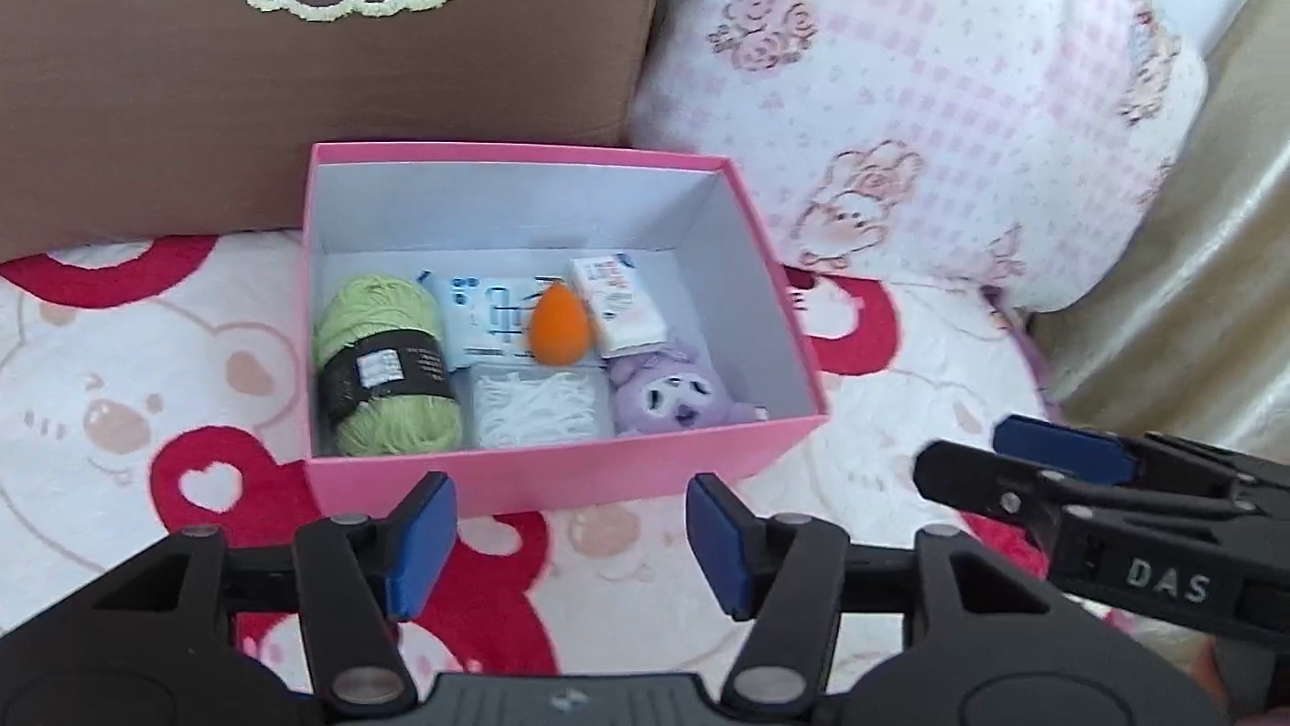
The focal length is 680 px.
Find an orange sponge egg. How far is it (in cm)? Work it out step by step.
Location: (559, 322)
Opposite edges: (542, 293), (573, 364)
Apparent span = √((573 - 542)² + (364 - 293)²) = 77 px
Real span ≈ 5.0 cm
Depth = focal length · real span / apparent span = 680 · 5.0 / 77 = 44.2 cm
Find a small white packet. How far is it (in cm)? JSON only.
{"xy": [618, 302], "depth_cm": 45.6}
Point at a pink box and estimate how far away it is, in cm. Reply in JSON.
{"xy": [559, 487], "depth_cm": 37.7}
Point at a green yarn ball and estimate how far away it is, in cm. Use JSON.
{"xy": [385, 371], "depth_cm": 35.9}
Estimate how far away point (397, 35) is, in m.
0.376
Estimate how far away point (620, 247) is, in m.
0.538
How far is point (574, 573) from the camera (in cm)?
39.8
